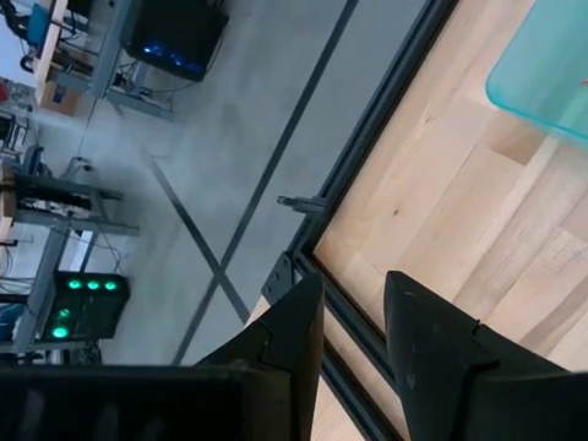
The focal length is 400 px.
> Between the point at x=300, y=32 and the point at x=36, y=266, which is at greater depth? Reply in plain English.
The more distant is the point at x=36, y=266.
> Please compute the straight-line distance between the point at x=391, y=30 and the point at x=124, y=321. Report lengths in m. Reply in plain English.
About 2.89 m apart.
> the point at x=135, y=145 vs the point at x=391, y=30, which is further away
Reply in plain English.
Looks like the point at x=135, y=145.
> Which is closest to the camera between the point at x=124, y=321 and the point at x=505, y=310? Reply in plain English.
The point at x=505, y=310, by the look of it.
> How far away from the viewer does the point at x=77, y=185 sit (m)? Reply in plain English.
Estimated at 3.53 m.
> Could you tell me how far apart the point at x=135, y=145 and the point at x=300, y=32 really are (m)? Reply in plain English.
Somewhere around 2.18 m.
